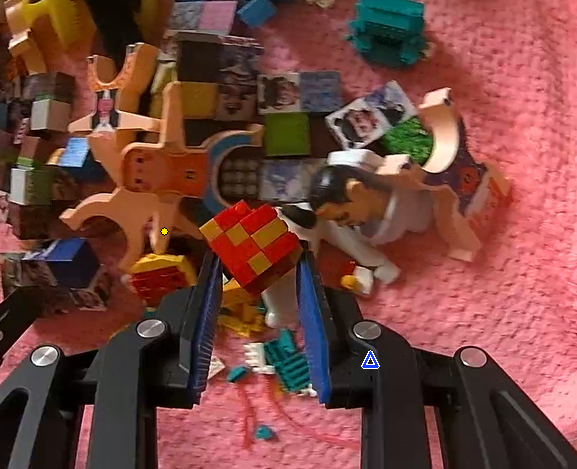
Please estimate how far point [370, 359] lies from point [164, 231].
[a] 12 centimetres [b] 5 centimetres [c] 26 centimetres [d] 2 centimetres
[a]
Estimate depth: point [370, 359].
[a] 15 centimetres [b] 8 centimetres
[b]
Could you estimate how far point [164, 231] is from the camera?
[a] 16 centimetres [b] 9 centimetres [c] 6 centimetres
[a]
